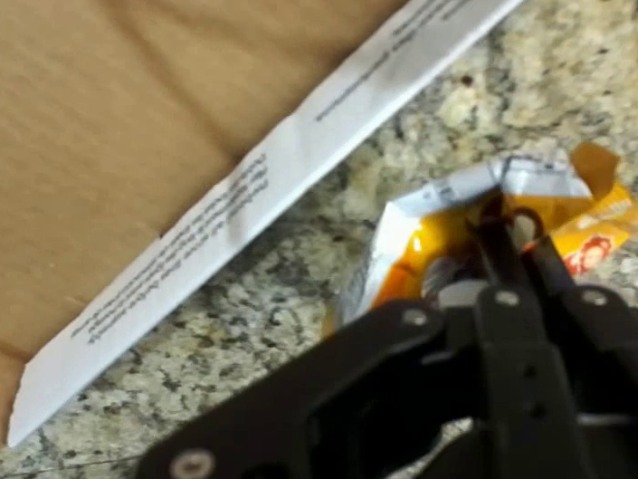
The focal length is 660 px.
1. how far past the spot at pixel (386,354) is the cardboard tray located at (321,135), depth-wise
7.9 cm.
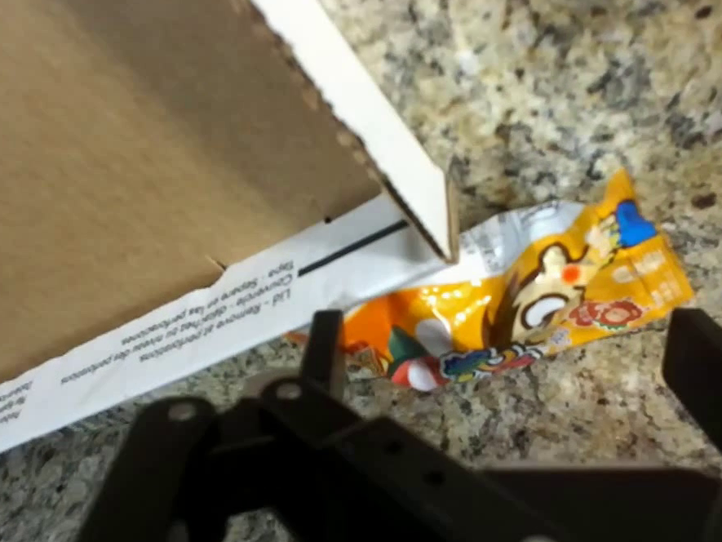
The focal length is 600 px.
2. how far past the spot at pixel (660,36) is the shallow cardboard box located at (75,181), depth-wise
4.5 cm.
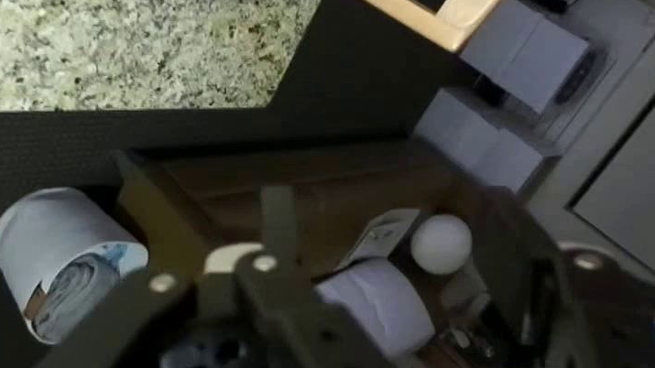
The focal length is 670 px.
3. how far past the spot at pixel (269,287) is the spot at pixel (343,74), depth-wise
254.2 cm.
